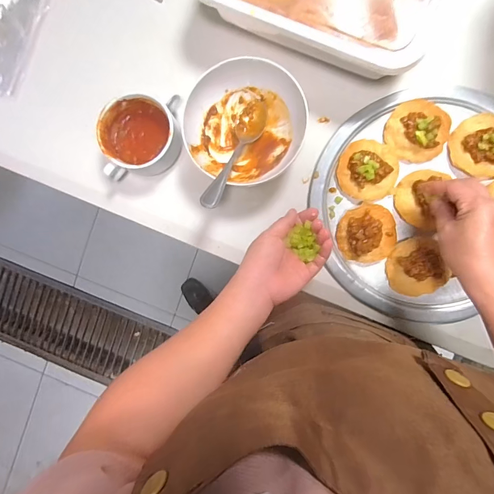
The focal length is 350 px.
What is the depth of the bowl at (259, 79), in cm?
47.1
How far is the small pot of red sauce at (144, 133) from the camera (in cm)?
49.2
